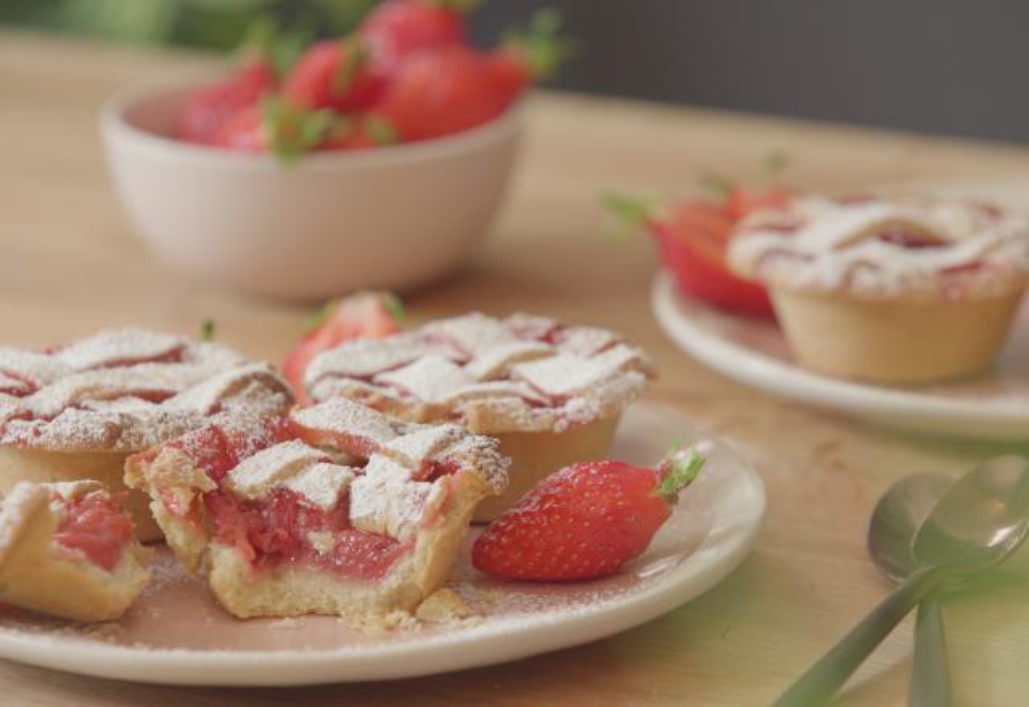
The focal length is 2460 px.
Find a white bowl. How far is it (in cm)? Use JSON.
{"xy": [306, 203], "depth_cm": 66.6}
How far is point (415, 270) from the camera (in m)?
0.69
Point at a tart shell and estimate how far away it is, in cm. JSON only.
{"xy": [896, 333], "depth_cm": 60.3}
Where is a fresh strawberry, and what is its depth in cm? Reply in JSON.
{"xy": [584, 521], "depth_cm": 48.8}
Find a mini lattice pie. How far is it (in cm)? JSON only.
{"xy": [319, 508], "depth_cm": 48.1}
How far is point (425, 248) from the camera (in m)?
0.69
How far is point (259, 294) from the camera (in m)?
0.69
